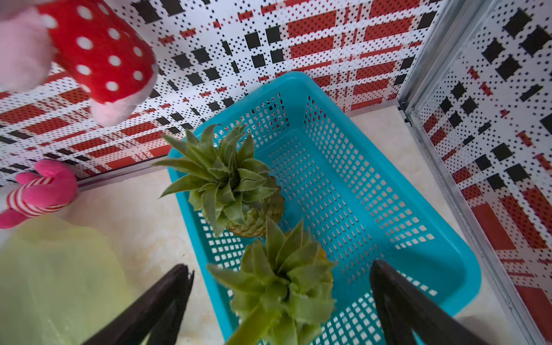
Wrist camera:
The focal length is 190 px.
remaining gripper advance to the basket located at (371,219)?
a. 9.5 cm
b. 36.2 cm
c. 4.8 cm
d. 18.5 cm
d. 18.5 cm
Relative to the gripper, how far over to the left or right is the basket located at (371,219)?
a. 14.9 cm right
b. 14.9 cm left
a. 14.9 cm right
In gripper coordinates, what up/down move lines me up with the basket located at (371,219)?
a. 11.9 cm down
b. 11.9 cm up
a. 11.9 cm down
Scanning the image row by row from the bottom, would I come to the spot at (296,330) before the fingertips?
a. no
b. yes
b. yes
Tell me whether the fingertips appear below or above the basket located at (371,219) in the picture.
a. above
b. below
b. below
